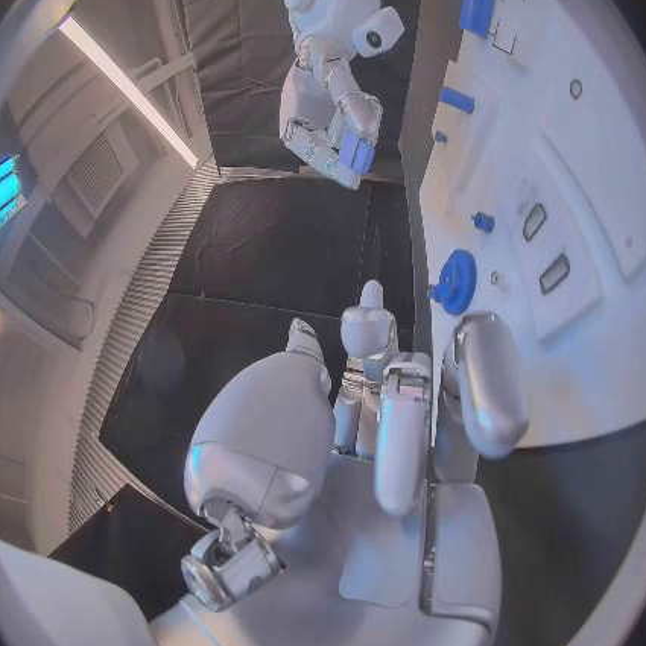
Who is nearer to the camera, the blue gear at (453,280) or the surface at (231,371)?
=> The blue gear at (453,280)
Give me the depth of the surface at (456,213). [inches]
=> 9.2 inches
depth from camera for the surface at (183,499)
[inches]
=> 21.2 inches
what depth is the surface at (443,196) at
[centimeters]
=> 27.6 centimeters
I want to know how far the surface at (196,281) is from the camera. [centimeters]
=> 93.3 centimeters
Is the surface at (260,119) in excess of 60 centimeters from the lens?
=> Yes
